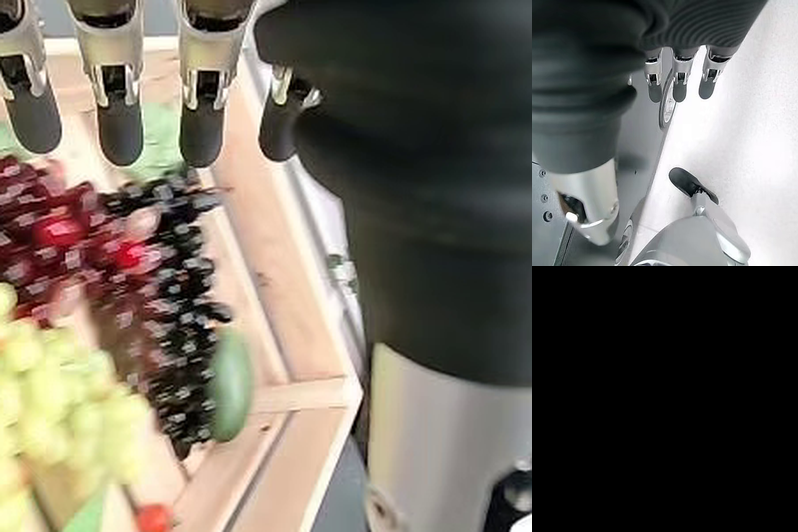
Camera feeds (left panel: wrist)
[request] What's the depth to the spot at 245,320?
Options: 112.2 centimetres | 52.2 centimetres
[reply] 52.2 centimetres
[request] How far is the spot at 458,423 from the spot at 177,486?
Options: 81.2 centimetres | 325.2 centimetres | 162.5 centimetres | 40.6 centimetres
[reply] 40.6 centimetres
[request] Would the spot at 1,41 be more than 7 centimetres from the camera in this shot?
Options: No | Yes
[reply] Yes
[request] How much distance separates the camera from the spot at 177,486?
Options: 43.1 centimetres | 30.1 centimetres | 88.2 centimetres | 61.6 centimetres
[reply] 43.1 centimetres
[request] Range to the spot at 239,298?
Options: 52.1 centimetres | 93.6 centimetres
[reply] 52.1 centimetres
[request] is the camera less than 2.9 centimetres away from the spot at 458,423
Options: No | Yes
[reply] No
